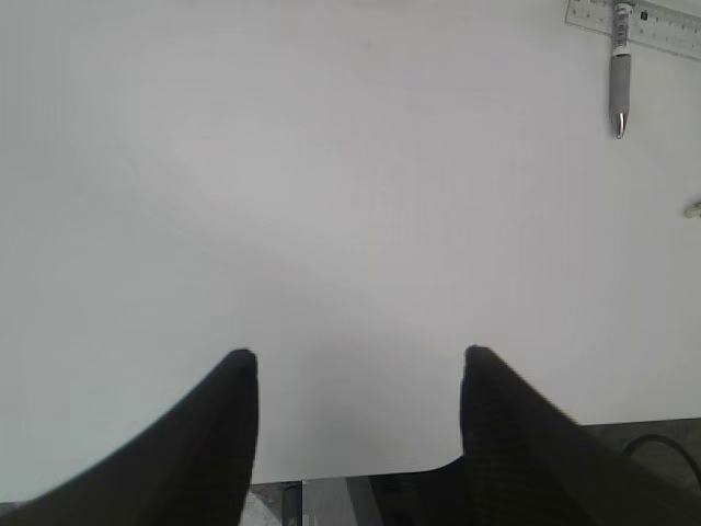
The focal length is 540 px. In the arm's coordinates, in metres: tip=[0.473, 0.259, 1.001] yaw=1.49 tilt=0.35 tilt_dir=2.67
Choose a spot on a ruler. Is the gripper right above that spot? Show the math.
Ruler: pixel (661, 27)
Spot straight below the gripper: (306, 277)
Gap right in the image ≈ 0.244 m
Gap up in the image ≈ 0.172 m
Image right, in the arm's axes = (cos(yaw), sin(yaw)) = (cos(1.49), sin(1.49)) = (0.081, 0.997)
Image up, in the arm's axes = (-sin(yaw), cos(yaw)) = (-0.997, 0.081)
Move = gap right · image right + gap up · image up = 0.244 · (0.081, 0.997) + 0.172 · (-0.997, 0.081) = (-0.152, 0.257) m
Goal = tip + move = (0.473, 0.259) + (-0.152, 0.257) = (0.321, 0.516) m
Distance to move = √((-0.152)² + 0.257²) = 0.299 m
Lined up (within 0.02 m)? 0.299 ≥ 0.02, so no
